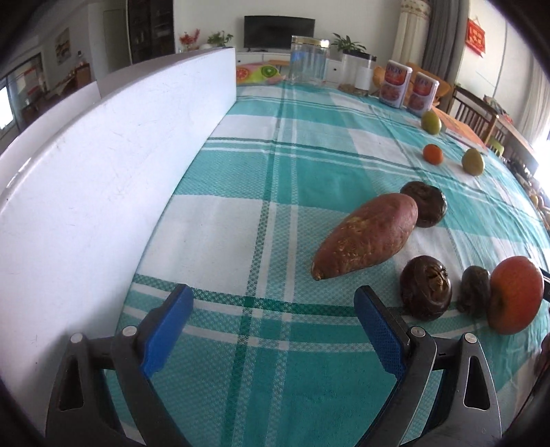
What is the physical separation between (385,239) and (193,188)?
0.503 feet

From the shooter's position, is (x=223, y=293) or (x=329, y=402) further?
(x=223, y=293)

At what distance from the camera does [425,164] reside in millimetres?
234

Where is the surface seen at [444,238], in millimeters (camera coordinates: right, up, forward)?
(163, -10, 153)

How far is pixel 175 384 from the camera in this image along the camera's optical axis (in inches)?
3.22

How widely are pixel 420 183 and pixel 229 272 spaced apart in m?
0.182

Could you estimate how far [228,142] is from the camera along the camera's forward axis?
8.81 inches

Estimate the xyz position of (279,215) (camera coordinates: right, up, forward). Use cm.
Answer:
(0.6, 0.9, 15.9)

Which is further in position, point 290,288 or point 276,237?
point 276,237

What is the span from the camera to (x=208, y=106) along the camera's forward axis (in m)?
0.208

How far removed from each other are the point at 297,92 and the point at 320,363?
0.447 meters

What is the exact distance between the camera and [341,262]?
0.111 meters

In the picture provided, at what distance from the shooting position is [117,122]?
0.080 meters

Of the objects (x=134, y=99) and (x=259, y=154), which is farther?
(x=259, y=154)

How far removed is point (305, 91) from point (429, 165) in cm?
29.0

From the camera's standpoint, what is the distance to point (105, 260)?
0.090 meters

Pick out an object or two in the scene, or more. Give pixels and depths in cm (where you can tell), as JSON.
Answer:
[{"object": "white box wall", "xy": [114, 161], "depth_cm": 8.7}, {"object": "sweet potato", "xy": [368, 235], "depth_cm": 11.3}, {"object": "red apple", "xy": [514, 300]}]

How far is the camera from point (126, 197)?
0.345 feet
